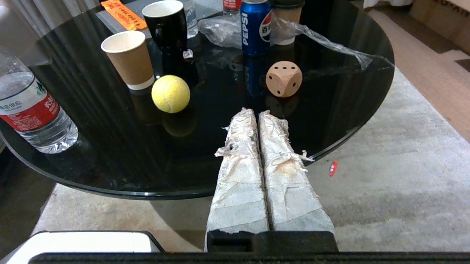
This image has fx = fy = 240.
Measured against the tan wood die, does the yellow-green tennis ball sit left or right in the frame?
Left.
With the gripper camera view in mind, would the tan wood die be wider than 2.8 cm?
Yes.
